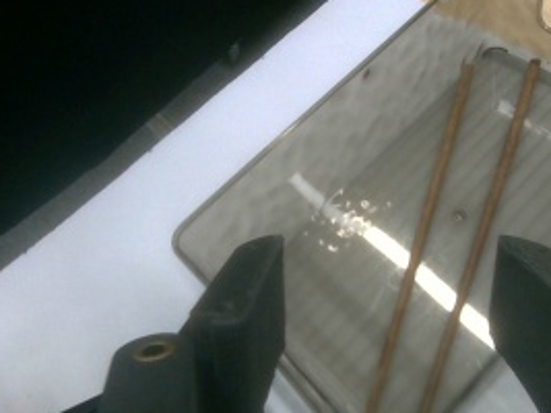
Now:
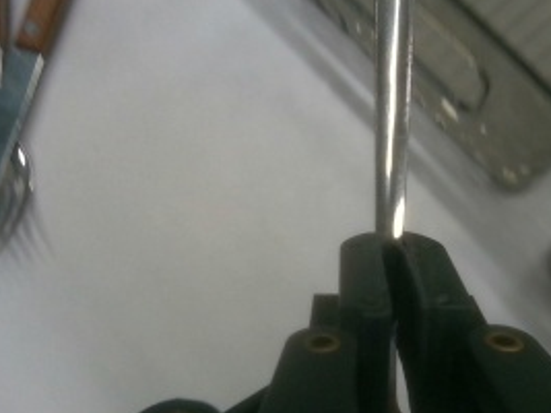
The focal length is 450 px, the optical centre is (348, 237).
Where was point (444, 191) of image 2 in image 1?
out of view
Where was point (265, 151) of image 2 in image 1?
out of view
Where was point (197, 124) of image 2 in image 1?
out of view
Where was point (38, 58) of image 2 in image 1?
out of view
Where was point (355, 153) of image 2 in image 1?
out of view
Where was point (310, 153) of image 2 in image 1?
out of view
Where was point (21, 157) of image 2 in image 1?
out of view
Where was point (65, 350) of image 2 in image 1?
out of view
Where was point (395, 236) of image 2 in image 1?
moved
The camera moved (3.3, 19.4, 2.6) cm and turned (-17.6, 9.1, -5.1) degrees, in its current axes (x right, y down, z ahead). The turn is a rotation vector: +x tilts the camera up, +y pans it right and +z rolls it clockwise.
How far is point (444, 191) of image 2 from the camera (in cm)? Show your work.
Match in image 1: out of view, so can't triangulate
Depth by eye ~ 19.7 cm
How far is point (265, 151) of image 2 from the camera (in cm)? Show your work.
Match in image 1: out of view, so can't triangulate
Depth by eye ~ 20.5 cm
